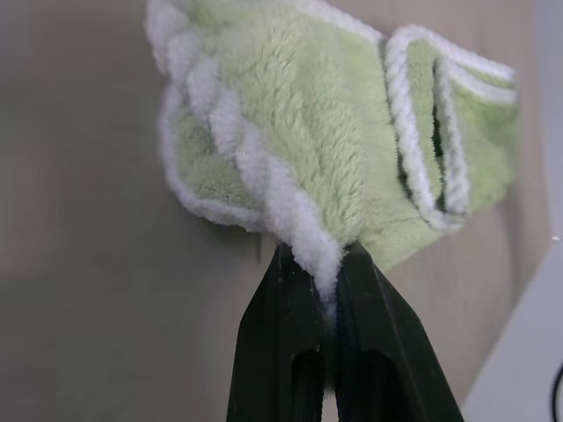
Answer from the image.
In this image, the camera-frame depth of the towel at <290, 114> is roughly 7.7 centimeters.
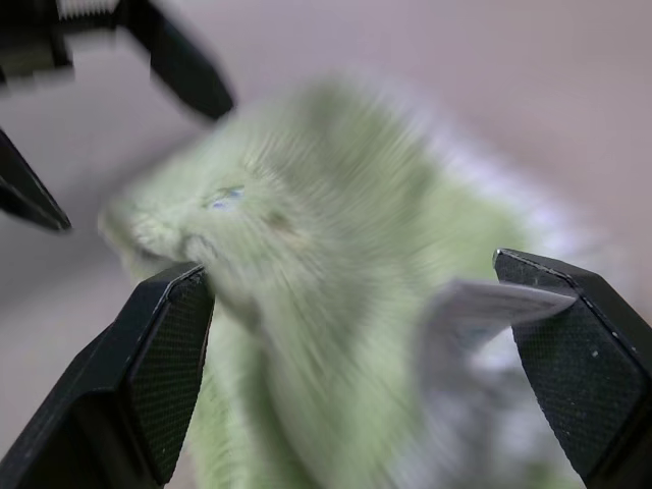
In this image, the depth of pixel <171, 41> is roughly 16.4 centimeters.
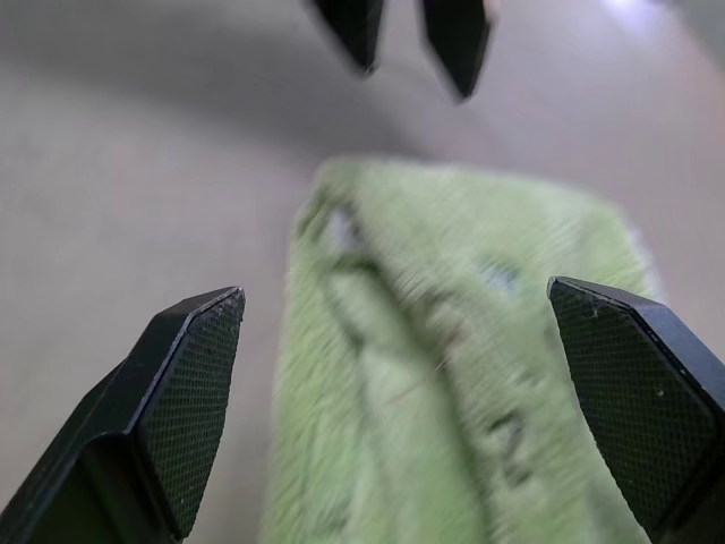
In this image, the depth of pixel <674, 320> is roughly 7.3 centimeters.
